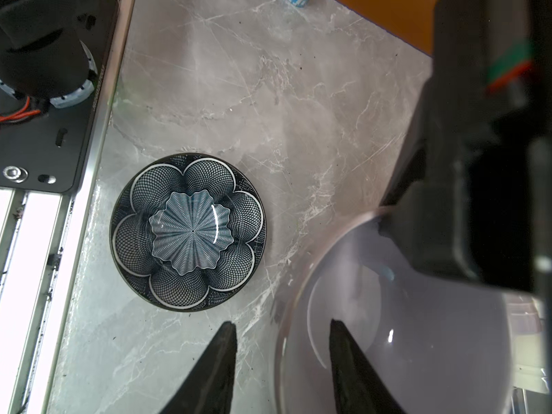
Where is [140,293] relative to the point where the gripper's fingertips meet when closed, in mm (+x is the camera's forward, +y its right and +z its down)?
(70, -98, 7)

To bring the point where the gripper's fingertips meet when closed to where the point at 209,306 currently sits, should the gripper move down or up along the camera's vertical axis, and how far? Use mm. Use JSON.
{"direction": "down", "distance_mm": 21}

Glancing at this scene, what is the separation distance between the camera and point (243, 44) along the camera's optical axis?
296 mm

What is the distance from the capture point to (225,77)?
0.917 ft

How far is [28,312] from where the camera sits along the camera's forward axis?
188 millimetres

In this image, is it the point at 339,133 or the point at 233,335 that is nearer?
the point at 233,335

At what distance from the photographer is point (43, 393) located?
0.184 meters

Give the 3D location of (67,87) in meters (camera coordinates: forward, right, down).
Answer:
(0.194, -0.170, -0.091)

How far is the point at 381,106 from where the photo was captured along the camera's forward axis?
0.384 meters

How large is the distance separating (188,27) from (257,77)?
92 millimetres

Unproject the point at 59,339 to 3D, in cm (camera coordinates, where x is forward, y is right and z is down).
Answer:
(19.2, -17.0, 9.7)

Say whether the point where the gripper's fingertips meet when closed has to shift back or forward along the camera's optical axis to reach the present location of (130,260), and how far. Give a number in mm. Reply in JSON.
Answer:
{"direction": "forward", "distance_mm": 79}

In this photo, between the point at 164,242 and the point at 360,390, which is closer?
the point at 360,390

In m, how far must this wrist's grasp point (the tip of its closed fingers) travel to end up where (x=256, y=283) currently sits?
0.166

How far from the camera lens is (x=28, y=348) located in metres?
0.185

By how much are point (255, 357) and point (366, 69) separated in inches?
16.80

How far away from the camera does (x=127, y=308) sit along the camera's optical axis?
21.0cm

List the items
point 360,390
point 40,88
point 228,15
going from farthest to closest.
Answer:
1. point 228,15
2. point 40,88
3. point 360,390

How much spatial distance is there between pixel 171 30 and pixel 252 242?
0.241m

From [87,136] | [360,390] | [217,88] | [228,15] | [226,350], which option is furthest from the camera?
[228,15]

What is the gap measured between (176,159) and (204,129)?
8.4cm

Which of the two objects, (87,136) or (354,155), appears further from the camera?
(354,155)

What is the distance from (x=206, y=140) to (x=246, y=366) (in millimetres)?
226

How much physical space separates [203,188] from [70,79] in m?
0.130

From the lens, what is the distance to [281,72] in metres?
0.312

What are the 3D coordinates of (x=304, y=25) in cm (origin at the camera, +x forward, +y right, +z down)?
(34.2, 4.3, -25.4)

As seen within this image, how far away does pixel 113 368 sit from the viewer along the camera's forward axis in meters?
0.200
